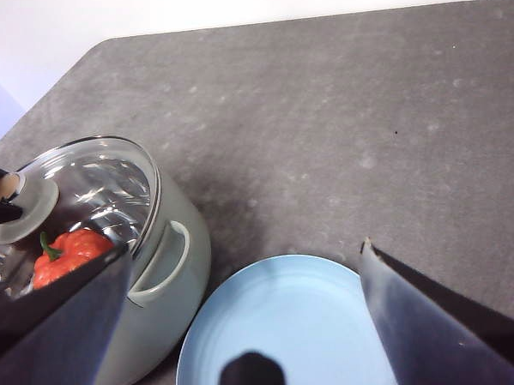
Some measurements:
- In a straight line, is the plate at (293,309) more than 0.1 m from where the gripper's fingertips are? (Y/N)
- Y
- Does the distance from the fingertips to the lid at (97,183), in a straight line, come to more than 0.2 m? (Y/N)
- Y
